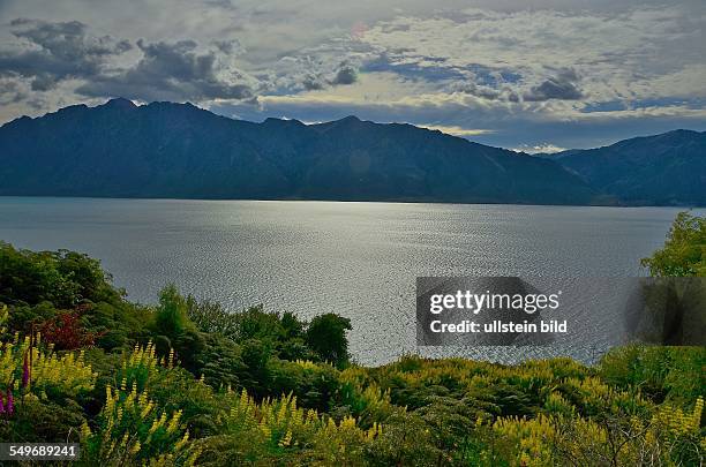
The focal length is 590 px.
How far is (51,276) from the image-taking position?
52.0ft

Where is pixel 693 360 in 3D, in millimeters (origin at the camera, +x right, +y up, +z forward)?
(8274, -3080, 14242)

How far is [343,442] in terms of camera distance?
730 centimetres

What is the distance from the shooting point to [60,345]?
11766 mm

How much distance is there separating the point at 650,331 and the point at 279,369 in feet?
36.4

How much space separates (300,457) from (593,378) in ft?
41.4

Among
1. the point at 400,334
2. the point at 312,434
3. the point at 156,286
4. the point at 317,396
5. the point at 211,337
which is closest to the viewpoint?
the point at 312,434

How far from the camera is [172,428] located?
6.96m

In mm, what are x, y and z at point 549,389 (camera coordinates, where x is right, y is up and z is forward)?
(4713, -3732, 14062)

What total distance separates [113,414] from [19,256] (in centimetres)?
1080

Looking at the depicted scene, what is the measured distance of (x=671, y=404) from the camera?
11609mm

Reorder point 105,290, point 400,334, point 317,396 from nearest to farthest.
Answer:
point 317,396 < point 105,290 < point 400,334

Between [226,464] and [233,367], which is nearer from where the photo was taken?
[226,464]

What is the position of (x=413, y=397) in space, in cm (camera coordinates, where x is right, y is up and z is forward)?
(139, -376, 1346)

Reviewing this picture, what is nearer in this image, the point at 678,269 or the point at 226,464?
the point at 226,464

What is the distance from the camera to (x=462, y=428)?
759cm

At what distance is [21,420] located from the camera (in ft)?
22.8

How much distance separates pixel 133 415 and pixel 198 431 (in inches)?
36.9

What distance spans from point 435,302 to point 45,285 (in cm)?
1497

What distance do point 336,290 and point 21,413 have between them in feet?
226

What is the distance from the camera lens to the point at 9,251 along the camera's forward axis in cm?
1627

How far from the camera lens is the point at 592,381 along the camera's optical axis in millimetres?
15852

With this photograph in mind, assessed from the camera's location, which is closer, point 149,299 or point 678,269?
point 678,269
